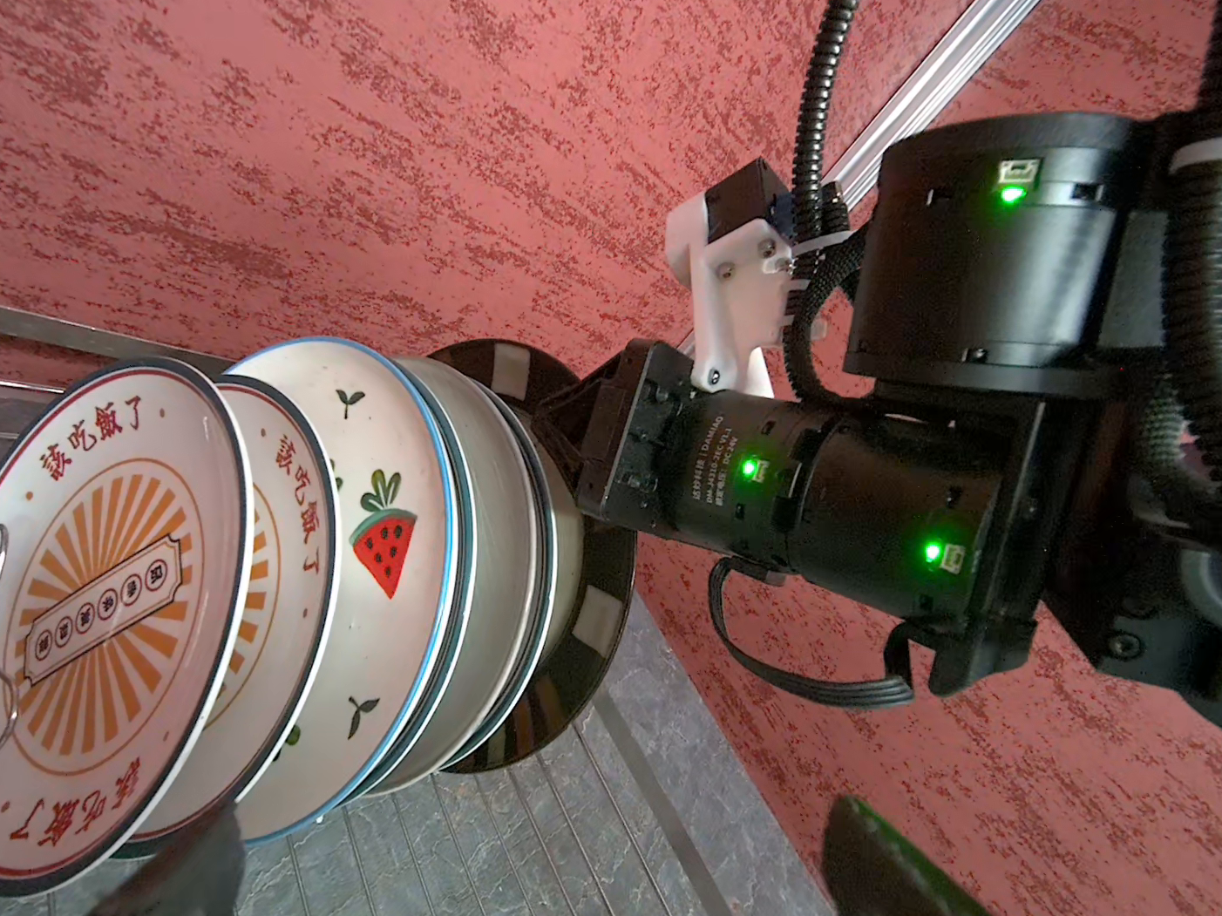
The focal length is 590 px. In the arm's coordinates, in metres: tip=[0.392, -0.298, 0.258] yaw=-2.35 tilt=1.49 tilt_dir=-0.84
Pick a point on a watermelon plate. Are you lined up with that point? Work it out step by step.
Watermelon plate: pixel (382, 539)
Where the gripper would land if lowered straight down: below the picture
Offset right in the picture ≈ -0.018 m
Offset up in the picture ≈ 0.145 m
Picture right, in the arm's axes = (cos(yaw), sin(yaw)) = (cos(-2.35), sin(-2.35)) = (-0.703, -0.711)
Picture up, in the arm's axes = (-sin(yaw), cos(yaw)) = (0.711, -0.703)
Move = offset right · picture right + offset up · picture up = -0.018 · (-0.703, -0.711) + 0.145 · (0.711, -0.703) = (0.116, -0.089) m
Target = tip + move = (0.392, -0.298) + (0.116, -0.089) = (0.508, -0.387) m
Distance to move = √(0.116² + (-0.089)²) = 0.146 m
Lined up (within 0.02 m)? 0.146 ≥ 0.02, so no
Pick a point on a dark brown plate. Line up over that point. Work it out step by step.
Dark brown plate: pixel (573, 675)
Where the gripper would land if lowered straight down: below the picture
Offset right in the picture ≈ 0.092 m
Offset up in the picture ≈ 0.142 m
Picture right, in the arm's axes = (cos(yaw), sin(yaw)) = (cos(-2.35), sin(-2.35)) = (-0.703, -0.711)
Picture up, in the arm's axes = (-sin(yaw), cos(yaw)) = (0.711, -0.703)
Move = offset right · picture right + offset up · picture up = 0.092 · (-0.703, -0.711) + 0.142 · (0.711, -0.703) = (0.036, -0.165) m
Target = tip + move = (0.392, -0.298) + (0.036, -0.165) = (0.428, -0.463) m
Distance to move = √(0.036² + (-0.165)²) = 0.169 m
Already lined up (within 0.02 m)? 0.169 ≥ 0.02, so no
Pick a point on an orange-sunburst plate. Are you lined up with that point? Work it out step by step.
Orange-sunburst plate: pixel (92, 613)
Where the gripper would land if lowered straight down: below the picture
Offset right in the picture ≈ -0.097 m
Offset up in the picture ≈ 0.114 m
Picture right, in the arm's axes = (cos(yaw), sin(yaw)) = (cos(-2.35), sin(-2.35)) = (-0.703, -0.711)
Picture up, in the arm's axes = (-sin(yaw), cos(yaw)) = (0.711, -0.703)
Move = offset right · picture right + offset up · picture up = -0.097 · (-0.703, -0.711) + 0.114 · (0.711, -0.703) = (0.149, -0.011) m
Target = tip + move = (0.392, -0.298) + (0.149, -0.011) = (0.541, -0.309) m
Distance to move = √(0.149² + (-0.011)²) = 0.149 m
Lined up (within 0.02 m)? 0.149 ≥ 0.02, so no
